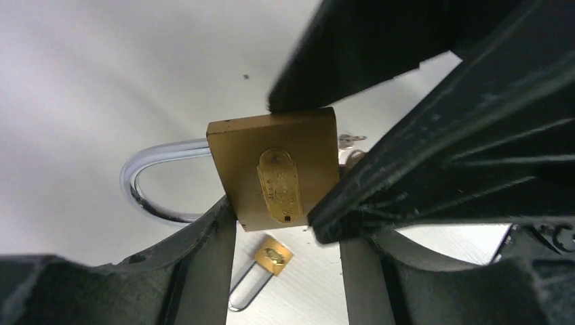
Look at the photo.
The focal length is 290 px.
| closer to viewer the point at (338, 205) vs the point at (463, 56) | the point at (338, 205) |
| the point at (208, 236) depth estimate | 94 millimetres |
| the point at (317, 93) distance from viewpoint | 115 millimetres |
